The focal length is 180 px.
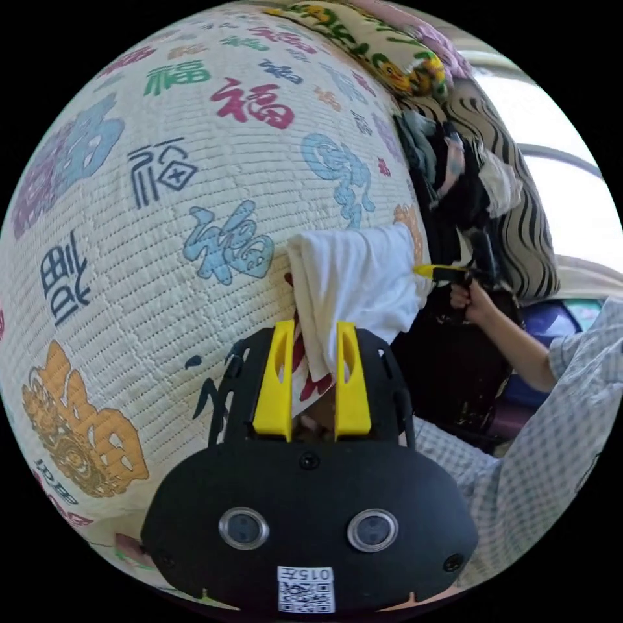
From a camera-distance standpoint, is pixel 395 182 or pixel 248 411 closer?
pixel 248 411

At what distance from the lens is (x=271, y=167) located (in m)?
0.156

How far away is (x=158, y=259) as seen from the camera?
111 mm

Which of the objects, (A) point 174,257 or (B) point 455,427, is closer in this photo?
(A) point 174,257

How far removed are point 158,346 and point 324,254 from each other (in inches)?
6.87

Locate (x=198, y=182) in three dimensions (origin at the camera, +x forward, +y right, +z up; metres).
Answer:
(0.116, -0.104, 0.122)

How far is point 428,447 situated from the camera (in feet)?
0.866

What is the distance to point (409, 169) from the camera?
1.379 feet

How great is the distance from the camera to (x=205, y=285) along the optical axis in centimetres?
14.1

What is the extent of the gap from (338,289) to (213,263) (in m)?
0.123

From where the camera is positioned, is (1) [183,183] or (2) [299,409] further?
(2) [299,409]

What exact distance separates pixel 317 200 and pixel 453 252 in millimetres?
668

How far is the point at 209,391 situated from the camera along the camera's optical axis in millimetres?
152

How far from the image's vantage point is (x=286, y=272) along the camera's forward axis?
19.3 centimetres

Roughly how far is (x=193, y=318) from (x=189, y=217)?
89mm

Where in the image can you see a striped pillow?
[531,227]

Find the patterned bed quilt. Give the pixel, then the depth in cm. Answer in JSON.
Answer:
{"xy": [163, 227], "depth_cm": 10.7}

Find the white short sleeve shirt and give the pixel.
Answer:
(354,278)

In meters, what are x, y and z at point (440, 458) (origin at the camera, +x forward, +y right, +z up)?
(0.233, 0.238, -0.264)

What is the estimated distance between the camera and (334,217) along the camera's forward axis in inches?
8.86
